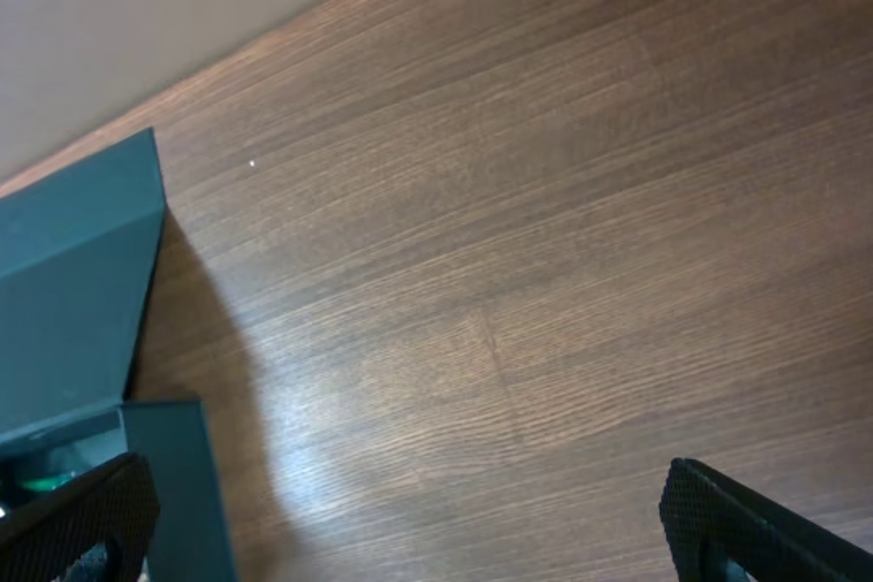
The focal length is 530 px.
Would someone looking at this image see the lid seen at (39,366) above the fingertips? Yes.
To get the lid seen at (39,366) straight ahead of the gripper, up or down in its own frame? It's down.
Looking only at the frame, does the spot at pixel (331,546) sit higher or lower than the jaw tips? In the frame, the spot at pixel (331,546) appears lower than the jaw tips.
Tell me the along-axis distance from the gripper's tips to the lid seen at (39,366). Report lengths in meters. That'd be 0.250 m.
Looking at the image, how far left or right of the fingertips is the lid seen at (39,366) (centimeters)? Close to 27.4 cm left.
